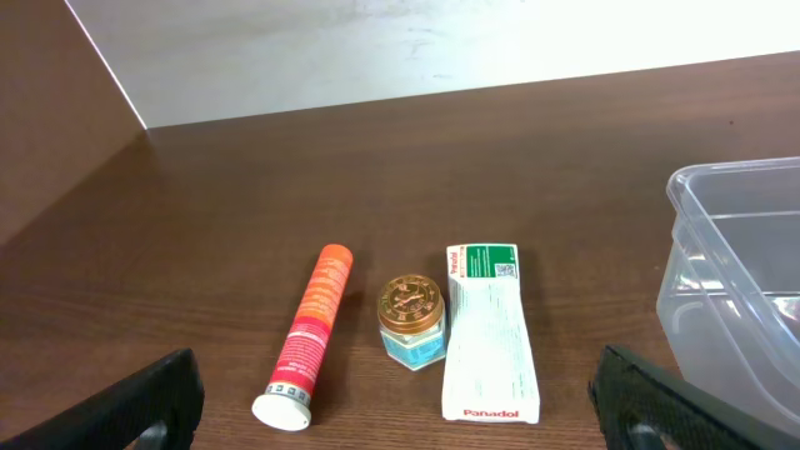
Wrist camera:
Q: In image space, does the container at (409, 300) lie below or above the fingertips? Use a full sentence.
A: The container at (409, 300) appears above the fingertips in the 2D image.
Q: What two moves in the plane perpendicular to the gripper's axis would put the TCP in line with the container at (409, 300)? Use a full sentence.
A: To center the container at (409, 300) on the tool axis, the gripper moves 0.2 in right and 2.9 in down.
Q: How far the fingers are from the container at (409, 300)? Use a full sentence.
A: The distance separating the container at (409, 300) from the fingertips is 5.8 in.
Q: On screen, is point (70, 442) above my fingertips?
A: No.
